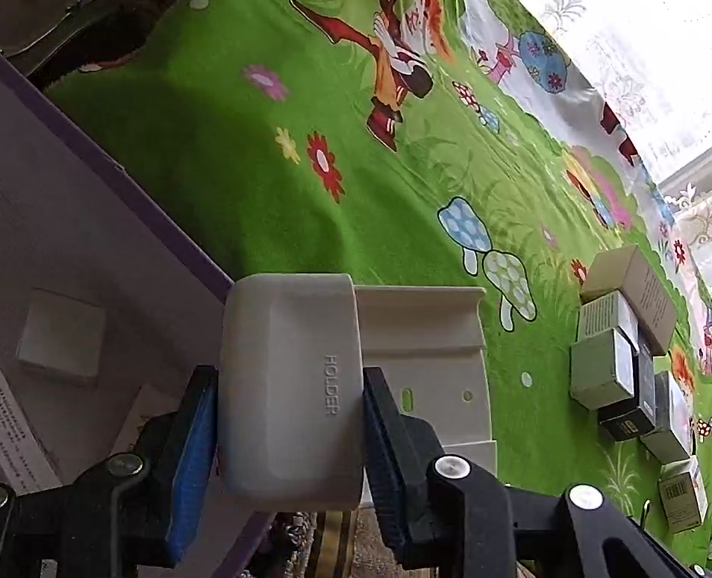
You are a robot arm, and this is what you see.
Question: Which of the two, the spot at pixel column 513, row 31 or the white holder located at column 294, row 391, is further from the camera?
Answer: The spot at pixel column 513, row 31 is the more distant one.

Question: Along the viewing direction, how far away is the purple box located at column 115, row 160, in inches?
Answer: 6.3 inches from the camera.

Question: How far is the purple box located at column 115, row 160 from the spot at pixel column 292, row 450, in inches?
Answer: I get 5.2 inches.

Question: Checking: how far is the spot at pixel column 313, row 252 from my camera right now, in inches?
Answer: Approximately 7.7 inches.

